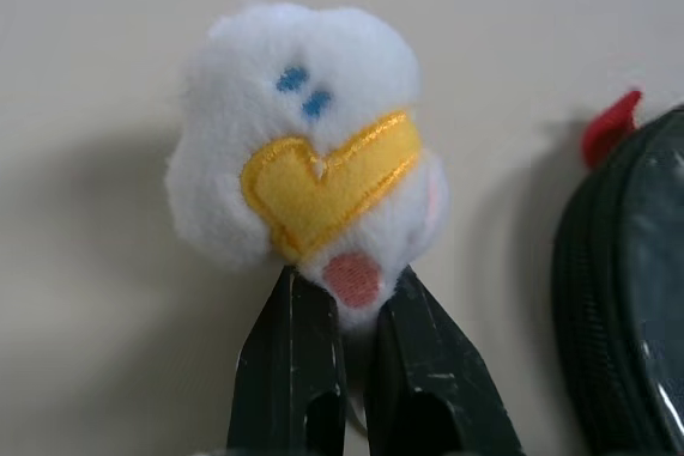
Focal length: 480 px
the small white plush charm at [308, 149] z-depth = 7.4 centimetres
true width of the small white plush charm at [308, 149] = 5.0 centimetres
